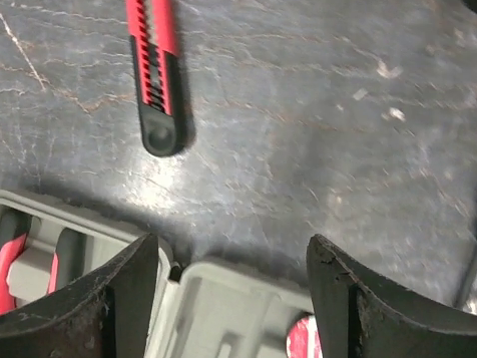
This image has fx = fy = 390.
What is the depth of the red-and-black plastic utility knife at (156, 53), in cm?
21.7
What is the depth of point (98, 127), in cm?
24.2
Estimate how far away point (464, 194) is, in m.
0.224
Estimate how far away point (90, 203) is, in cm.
25.3
